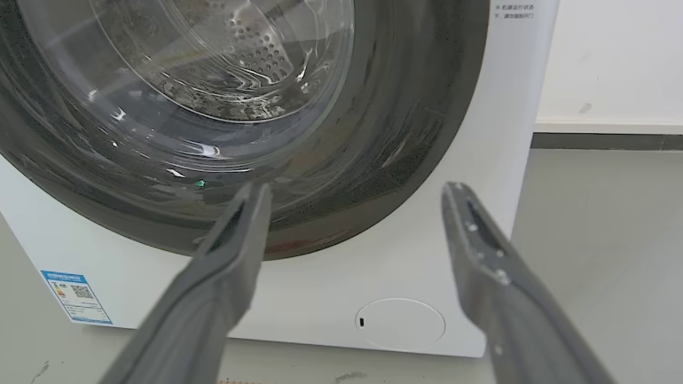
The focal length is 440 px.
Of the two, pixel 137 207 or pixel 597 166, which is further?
pixel 597 166

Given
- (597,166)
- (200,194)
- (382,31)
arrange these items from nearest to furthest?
(382,31) < (200,194) < (597,166)

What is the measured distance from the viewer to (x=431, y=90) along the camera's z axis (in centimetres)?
33.5

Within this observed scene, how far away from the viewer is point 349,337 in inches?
24.36

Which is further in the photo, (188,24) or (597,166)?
(597,166)

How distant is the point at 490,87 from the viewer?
1.182 feet

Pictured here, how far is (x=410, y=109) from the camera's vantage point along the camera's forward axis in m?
0.35

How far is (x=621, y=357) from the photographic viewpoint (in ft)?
2.00

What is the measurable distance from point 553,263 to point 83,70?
74.6 cm

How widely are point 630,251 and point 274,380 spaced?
0.64 metres

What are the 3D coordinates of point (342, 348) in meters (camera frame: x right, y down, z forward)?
(0.001, 0.232, 0.665)

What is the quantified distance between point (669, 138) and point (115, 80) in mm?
1123

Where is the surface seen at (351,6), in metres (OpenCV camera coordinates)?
(0.008, -0.145, 0.335)

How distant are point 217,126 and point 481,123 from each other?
0.907 feet

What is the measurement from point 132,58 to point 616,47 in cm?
90.9

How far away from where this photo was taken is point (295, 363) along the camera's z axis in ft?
2.15

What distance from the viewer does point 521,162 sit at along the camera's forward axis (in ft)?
1.31

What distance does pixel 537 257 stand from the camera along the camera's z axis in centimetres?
77.4

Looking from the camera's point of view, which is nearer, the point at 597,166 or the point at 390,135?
the point at 390,135

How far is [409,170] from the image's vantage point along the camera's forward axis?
37.9 cm

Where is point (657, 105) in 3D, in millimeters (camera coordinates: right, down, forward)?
(698, -190, 944)

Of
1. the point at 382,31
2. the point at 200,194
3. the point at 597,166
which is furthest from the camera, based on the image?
the point at 597,166

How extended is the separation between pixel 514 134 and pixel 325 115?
16.8cm
